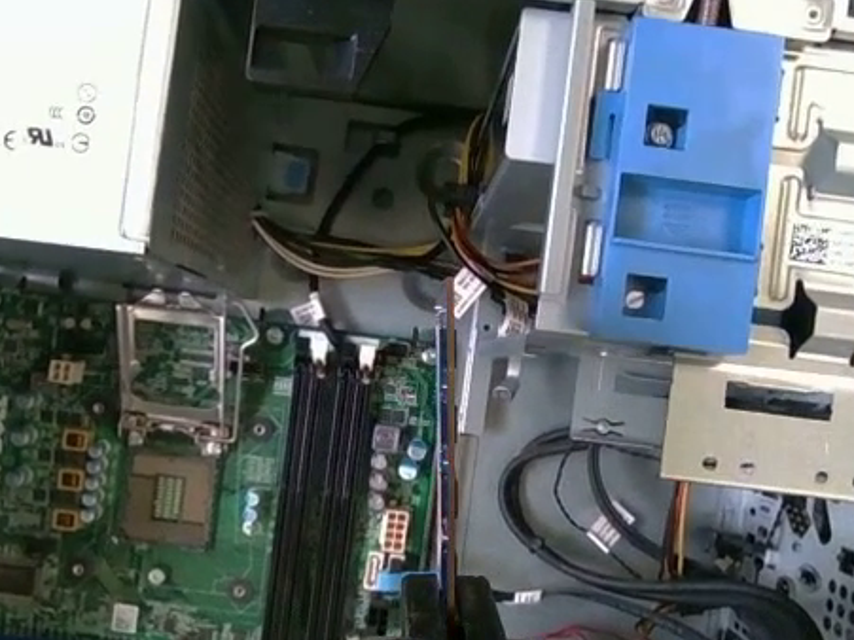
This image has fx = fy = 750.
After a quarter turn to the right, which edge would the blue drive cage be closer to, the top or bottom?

bottom

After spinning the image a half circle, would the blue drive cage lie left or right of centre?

left

